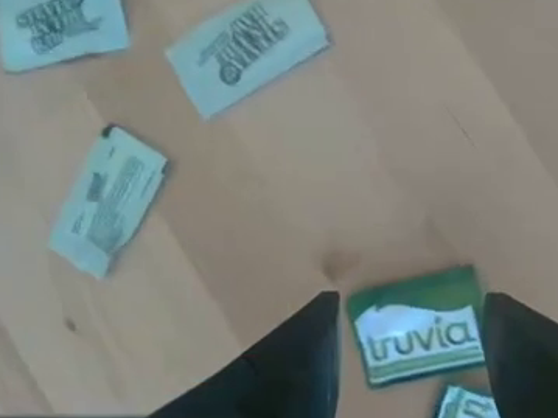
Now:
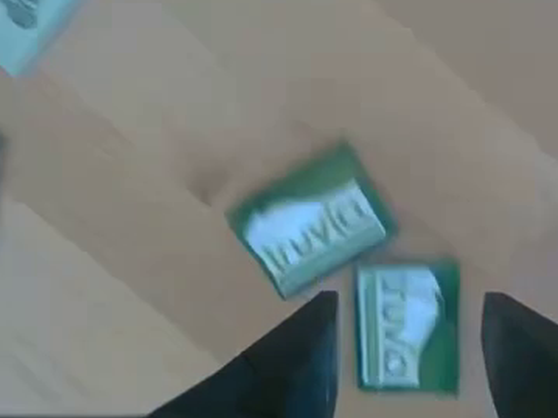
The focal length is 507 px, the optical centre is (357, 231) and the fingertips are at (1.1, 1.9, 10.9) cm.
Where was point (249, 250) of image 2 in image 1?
[354, 334]
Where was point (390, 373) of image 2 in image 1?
out of view
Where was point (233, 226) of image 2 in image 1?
[349, 308]
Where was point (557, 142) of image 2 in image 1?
out of view
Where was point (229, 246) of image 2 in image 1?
[339, 324]
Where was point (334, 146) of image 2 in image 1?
[461, 266]
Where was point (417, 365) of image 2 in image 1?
out of view
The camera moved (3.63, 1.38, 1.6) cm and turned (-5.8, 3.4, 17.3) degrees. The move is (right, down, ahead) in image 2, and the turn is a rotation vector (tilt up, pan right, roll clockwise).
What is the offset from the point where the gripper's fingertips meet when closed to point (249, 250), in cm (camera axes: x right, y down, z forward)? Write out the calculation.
Match in image 1: (354, 334)
Lens distortion: small
Corrected for the turn = (354, 334) rotated by (5.8, -3.4, -17.3) degrees = (347, 283)
Disparity in x = 347 − 249 = 98 px
Pixels from centre = 347 − 357 = -10 px
Depth = (focal length × move right − pixels from centre × move ahead) / disparity = (507 × 3.63 − (-10) × 1.6) / 98 = (1840.41 − (-16)) / 98 = 1856.41 / 98 = 18.9 cm
Right of the camera = (x − centre x) × depth / focal length = (249 − 357) × 18.9 / 507 = -4.0 cm
Down from the camera = (y − centre y) × depth / focal length = (250 − 231) × 18.9 / 507 = 0.7 cm
From the fingertips = (right, down, depth) − fingertips = (-4.0, 0.7, 18.9) − (1.1, 1.9, 10.9) = (-5.1, -1.2, 8.0) cm
Between the fingers? no
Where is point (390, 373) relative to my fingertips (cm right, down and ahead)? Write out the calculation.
Match in image 1: out of view, so can't triangulate
Depth by eye ≈ 19.4 cm
Right of the camera = (x − centre x) × depth / focal length = (390 − 357) × 19.4 / 507 = 1.3 cm
Down from the camera = (y − centre y) × depth / focal length = (373 − 231) × 19.4 / 507 = 5.4 cm
From the fingertips = (right, down, depth) − fingertips = (1.3, 5.4, 19.4) − (1.1, 1.9, 10.9) = (0.2, 3.5, 8.5) cm
Between the fingers? no
